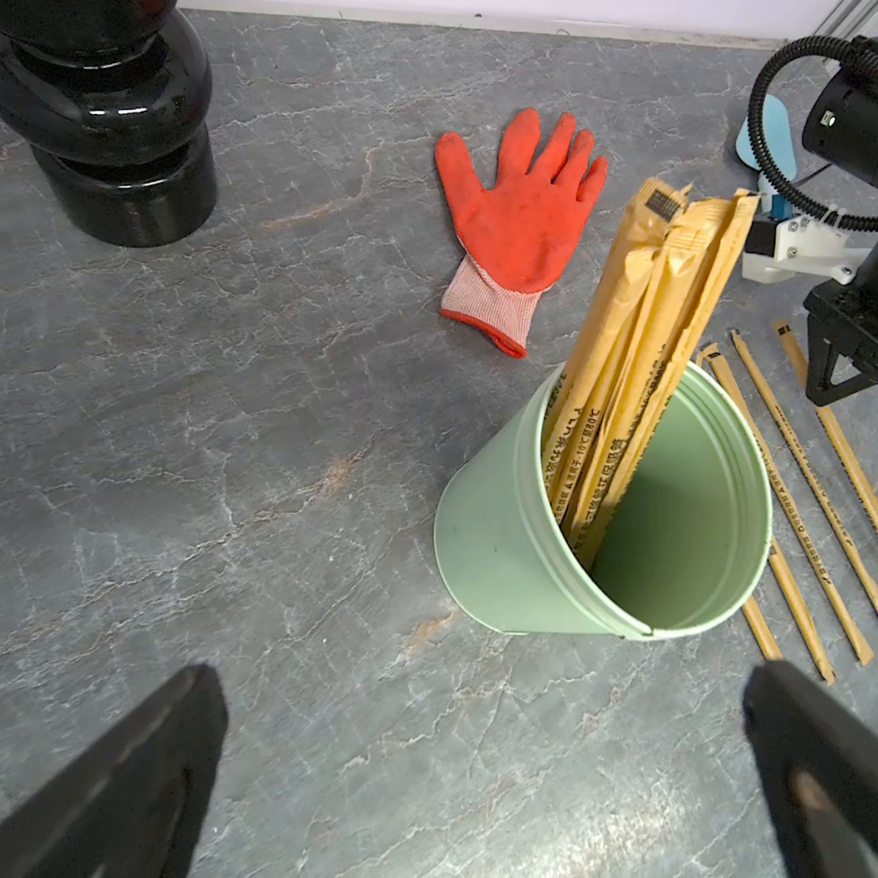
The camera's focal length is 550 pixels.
In the eye-in-hand camera, how far vertically is the black vase at pixel x=87, y=61 from the gripper's approach line?
up: 0.099m
The gripper must shift which way to line up with the black vase at pixel x=87, y=61, left or right?
left
What lateral offset do the fingertips have to make up to be aligned with the red rubber-coated work glove at pixel x=518, y=223?
right: 0.035m
Please estimate how far the red rubber-coated work glove at pixel x=518, y=223 lies ahead of the gripper tips along its pointing axis.
roughly 0.369m
Along the approach axis only, how far from the fingertips to the black vase at pixel x=87, y=61?
roughly 0.214m
